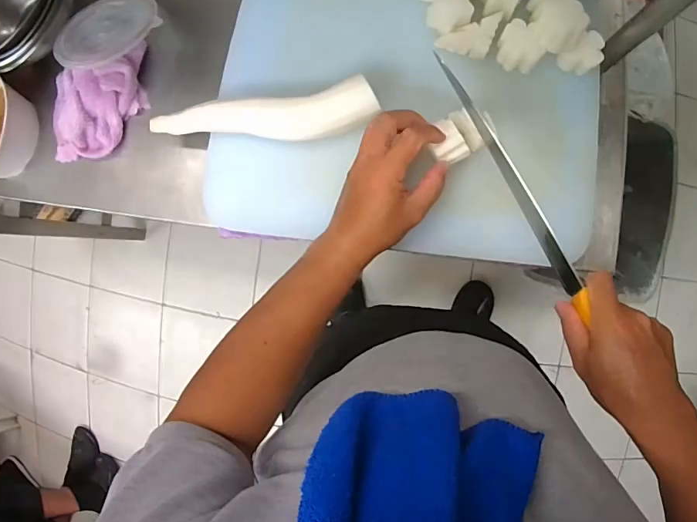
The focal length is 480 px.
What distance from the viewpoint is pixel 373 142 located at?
0.396m

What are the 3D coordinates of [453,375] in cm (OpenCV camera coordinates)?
(8.0, 9.1, 35.8)

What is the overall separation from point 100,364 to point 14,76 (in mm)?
1198

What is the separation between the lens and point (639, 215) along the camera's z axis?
846mm

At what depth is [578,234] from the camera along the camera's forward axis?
0.420 m

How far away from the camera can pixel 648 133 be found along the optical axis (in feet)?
2.708

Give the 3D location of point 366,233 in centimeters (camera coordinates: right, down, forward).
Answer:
(1.5, -2.3, 39.1)

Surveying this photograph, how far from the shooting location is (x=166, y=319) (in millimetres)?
1417

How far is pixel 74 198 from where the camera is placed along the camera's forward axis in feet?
1.722

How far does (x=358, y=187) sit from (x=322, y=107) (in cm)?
8.3

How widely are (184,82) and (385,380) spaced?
0.416m

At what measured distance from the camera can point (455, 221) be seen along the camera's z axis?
0.446 meters

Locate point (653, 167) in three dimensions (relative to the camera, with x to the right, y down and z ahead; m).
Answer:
(0.610, -0.186, 0.802)

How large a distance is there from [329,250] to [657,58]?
788 mm

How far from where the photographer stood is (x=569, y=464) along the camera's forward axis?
0.271 m

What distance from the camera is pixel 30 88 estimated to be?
1.672ft
